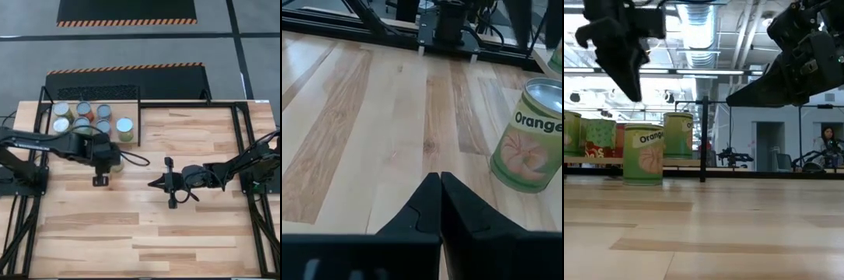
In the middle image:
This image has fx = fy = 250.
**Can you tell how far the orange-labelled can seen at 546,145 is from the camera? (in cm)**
~23.6 cm

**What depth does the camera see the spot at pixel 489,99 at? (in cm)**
~41.6 cm

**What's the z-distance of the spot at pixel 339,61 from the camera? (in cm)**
~43.9 cm

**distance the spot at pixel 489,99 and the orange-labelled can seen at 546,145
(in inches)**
~7.6 in

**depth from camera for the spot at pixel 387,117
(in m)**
~0.338 m

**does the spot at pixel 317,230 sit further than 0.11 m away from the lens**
Yes

